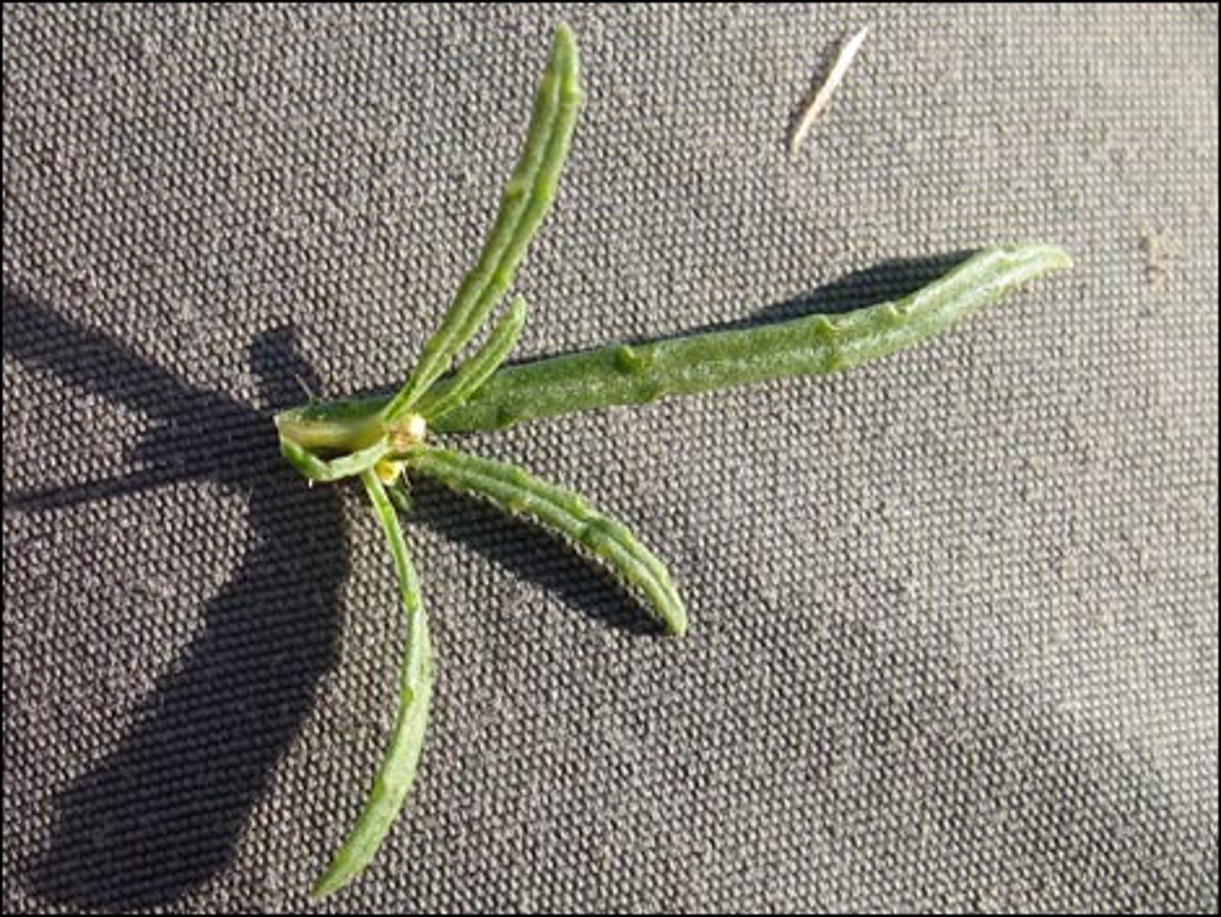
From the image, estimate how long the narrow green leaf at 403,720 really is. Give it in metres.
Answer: 0.022
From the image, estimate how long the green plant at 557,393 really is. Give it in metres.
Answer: 0.054
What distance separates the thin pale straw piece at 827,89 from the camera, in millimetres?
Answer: 125
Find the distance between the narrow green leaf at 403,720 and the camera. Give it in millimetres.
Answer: 111
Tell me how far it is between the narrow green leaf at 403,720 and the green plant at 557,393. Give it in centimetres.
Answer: 2.0
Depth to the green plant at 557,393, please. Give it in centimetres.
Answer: 11.5
